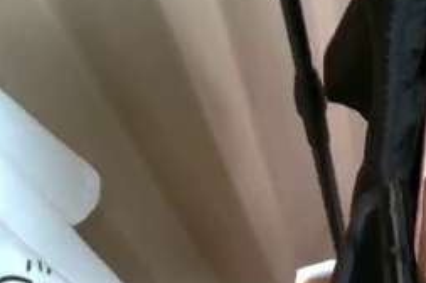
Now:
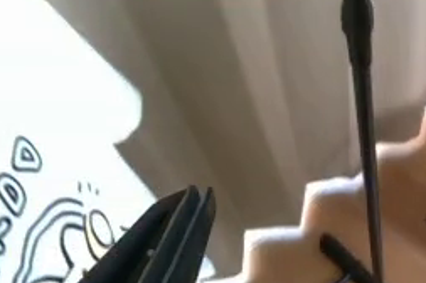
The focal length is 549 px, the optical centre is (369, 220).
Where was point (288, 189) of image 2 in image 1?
[276, 274]
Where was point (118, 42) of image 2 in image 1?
[95, 131]
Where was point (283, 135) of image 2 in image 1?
[267, 218]
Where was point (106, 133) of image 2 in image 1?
[62, 214]
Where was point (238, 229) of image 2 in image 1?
out of view
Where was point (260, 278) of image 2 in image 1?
out of view
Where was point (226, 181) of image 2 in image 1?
[215, 266]
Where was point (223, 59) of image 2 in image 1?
[200, 146]
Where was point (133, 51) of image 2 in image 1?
[111, 139]
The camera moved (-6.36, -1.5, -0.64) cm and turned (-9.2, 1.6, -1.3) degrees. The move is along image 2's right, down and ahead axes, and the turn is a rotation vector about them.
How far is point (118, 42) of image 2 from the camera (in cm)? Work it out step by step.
Same point in image 1: (95, 131)
Lens distortion: small
Without the rotation = (95, 131) rotated by (9.2, -1.6, 1.3) degrees = (67, 28)
Disparity in x = 67 − 118 = -51 px
Pixels from centre = 67 − 369 = -302 px
Depth = (focal length × move right − pixels from centre × move ahead) / disparity = (549 × (-6.36) − (-302) × (-0.64)) / (-51) = (-3491.64 − 193.28) / (-51) = -3684.92 / (-51) = 72.3 cm
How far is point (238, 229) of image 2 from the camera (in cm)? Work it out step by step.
Same point in image 1: out of view, so can't triangulate
Depth ≈ 124.8 cm
